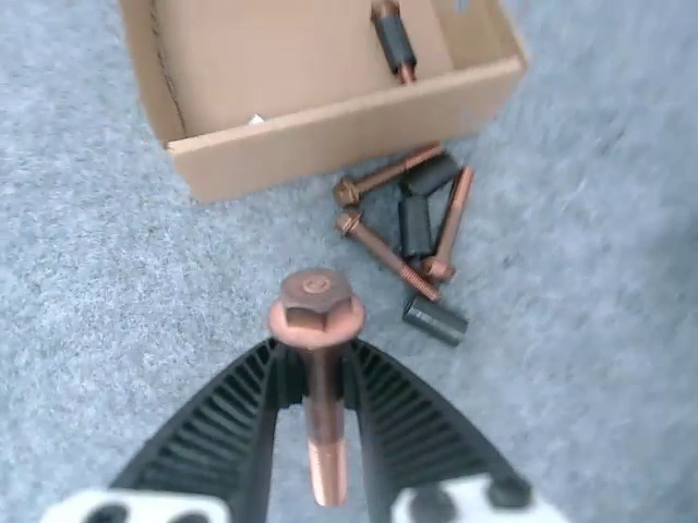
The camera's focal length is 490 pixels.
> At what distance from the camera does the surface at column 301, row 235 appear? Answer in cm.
It's 30.1 cm away.
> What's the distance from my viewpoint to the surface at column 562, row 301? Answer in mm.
299 mm or so.
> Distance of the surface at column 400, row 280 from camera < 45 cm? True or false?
True
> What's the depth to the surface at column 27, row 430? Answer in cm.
26.6 cm, roughly.
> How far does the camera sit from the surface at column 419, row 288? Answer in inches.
Maybe 11.4 in.
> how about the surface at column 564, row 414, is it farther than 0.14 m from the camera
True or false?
True
